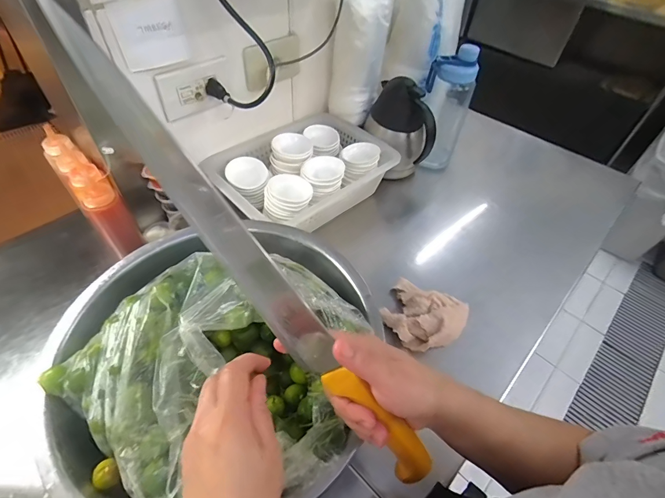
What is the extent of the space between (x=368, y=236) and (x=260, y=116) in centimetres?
33.0

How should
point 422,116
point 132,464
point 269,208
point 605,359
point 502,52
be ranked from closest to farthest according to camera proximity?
point 132,464 → point 269,208 → point 422,116 → point 605,359 → point 502,52

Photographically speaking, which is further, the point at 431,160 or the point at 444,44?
the point at 431,160

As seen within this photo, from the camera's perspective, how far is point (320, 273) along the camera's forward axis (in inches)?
19.50

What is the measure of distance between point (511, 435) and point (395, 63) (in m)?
0.71

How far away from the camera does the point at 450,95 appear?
72.4cm

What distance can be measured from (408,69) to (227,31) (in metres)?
0.37

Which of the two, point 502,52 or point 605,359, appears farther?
point 502,52

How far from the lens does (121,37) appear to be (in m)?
0.45

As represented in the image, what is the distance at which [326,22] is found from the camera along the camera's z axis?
0.66m

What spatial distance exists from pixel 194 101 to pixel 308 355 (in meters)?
0.47

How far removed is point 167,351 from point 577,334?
1711mm

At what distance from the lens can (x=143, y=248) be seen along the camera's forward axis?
47.3 cm

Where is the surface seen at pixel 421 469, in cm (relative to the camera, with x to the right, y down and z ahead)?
(7.4, 18.3, 29.7)

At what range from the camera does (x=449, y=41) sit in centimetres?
72.5

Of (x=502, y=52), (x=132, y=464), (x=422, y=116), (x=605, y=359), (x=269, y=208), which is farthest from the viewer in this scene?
(x=502, y=52)

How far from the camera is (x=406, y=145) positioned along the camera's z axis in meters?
0.73

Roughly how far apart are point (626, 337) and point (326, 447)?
1.74 metres

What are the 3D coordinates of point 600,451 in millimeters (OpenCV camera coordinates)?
(223, 168, 297)

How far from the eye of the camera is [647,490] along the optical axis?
189 mm

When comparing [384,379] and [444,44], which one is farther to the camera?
[444,44]

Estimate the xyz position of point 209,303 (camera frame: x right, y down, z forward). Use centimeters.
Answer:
(-11.6, 5.2, 33.7)

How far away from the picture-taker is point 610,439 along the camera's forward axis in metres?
0.31
